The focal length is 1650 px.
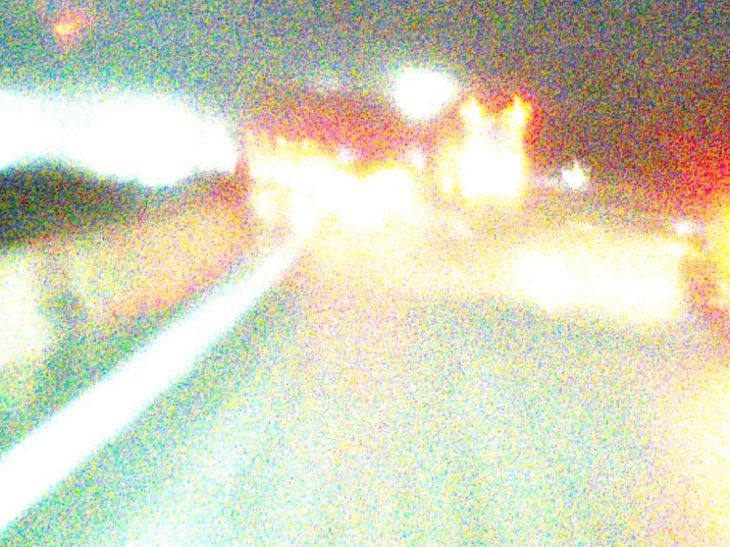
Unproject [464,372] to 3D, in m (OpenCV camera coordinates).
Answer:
(0.74, 0.70, 12.23)

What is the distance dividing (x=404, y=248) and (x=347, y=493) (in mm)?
28091

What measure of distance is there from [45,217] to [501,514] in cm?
978

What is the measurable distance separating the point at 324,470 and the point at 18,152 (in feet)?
43.0

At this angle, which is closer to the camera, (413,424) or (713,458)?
(713,458)

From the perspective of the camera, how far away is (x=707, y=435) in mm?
9489

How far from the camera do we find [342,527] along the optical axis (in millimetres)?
7037

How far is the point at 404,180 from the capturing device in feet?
117

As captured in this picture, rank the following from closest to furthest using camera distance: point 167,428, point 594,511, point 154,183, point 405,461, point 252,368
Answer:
point 594,511 < point 405,461 < point 167,428 < point 252,368 < point 154,183

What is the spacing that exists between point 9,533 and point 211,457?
164 cm

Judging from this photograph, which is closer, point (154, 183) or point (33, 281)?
point (33, 281)

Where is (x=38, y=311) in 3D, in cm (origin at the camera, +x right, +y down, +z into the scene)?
(-270, 29, 1387)

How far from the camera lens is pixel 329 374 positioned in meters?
12.2

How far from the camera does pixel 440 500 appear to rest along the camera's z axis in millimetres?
7568

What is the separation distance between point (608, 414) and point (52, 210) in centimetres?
775

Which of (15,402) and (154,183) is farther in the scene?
(154,183)

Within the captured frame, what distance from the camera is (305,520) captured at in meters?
7.16

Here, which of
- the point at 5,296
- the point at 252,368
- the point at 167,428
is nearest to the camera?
the point at 167,428

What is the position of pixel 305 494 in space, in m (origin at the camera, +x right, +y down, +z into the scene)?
(-0.27, 0.96, 7.66)

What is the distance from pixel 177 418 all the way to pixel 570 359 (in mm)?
4016

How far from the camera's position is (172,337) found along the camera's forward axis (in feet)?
47.1

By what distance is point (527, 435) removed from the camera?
365 inches

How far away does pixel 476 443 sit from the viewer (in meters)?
9.10
